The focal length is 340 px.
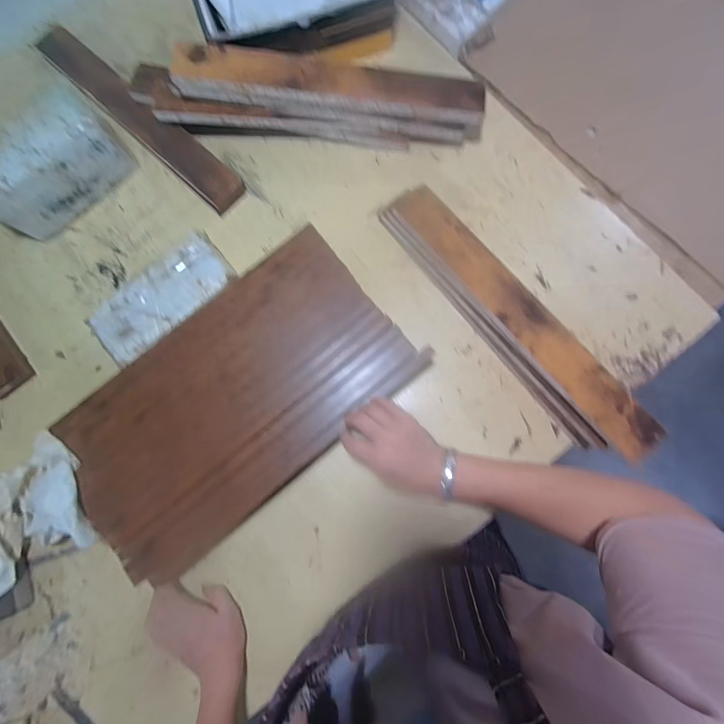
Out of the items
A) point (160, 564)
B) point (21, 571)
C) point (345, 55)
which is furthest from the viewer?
point (345, 55)

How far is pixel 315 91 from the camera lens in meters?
0.505

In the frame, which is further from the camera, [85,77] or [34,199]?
[85,77]

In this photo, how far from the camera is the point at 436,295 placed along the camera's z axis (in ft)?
1.761

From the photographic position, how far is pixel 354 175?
581mm

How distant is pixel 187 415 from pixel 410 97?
56.0cm

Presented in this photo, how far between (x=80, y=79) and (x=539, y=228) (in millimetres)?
814

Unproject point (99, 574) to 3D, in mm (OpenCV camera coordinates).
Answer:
(-380, 308, 496)

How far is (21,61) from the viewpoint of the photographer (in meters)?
0.629

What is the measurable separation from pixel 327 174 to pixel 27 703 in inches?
35.07

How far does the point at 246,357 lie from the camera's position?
0.469 metres

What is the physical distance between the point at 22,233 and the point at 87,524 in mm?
472

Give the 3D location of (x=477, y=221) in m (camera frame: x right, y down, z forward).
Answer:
(0.189, -0.230, 0.560)

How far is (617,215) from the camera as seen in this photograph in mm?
553

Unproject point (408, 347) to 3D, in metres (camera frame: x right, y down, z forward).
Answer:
(0.064, -0.019, 0.469)

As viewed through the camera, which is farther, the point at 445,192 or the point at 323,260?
the point at 445,192

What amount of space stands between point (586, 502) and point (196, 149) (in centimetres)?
71.2

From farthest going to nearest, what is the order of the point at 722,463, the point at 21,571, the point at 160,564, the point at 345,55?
the point at 722,463 → the point at 345,55 → the point at 21,571 → the point at 160,564

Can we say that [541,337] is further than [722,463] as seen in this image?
No

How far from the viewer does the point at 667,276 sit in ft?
1.757

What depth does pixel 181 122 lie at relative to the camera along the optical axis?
556mm

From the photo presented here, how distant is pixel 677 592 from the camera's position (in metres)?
0.221

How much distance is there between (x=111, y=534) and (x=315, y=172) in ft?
2.028
